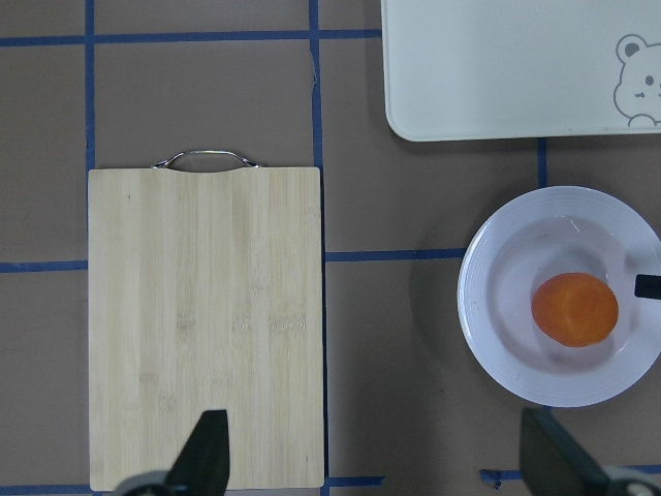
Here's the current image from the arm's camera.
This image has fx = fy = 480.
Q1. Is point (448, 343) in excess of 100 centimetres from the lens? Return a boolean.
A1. False

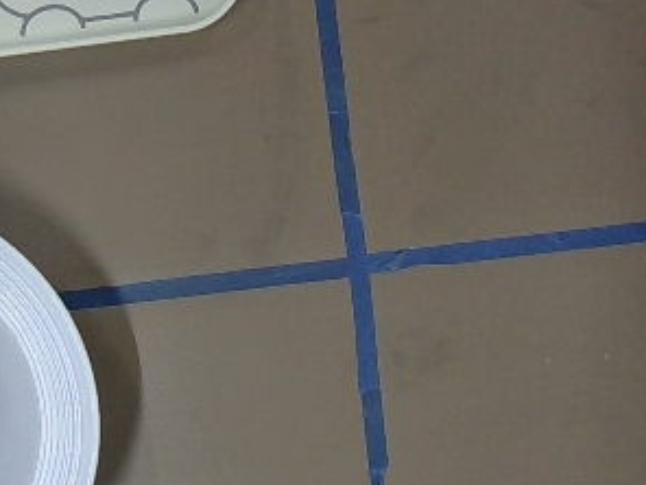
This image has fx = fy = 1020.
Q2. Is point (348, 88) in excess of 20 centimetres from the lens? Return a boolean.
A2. True

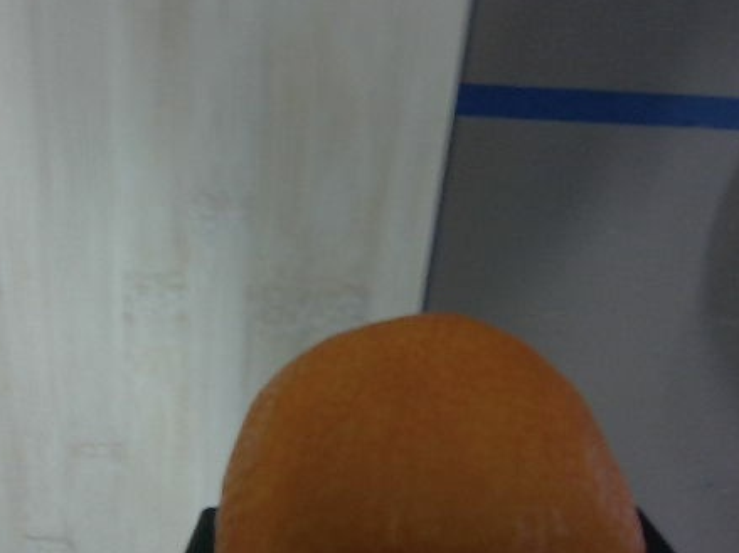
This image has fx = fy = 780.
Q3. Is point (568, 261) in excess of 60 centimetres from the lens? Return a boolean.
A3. False

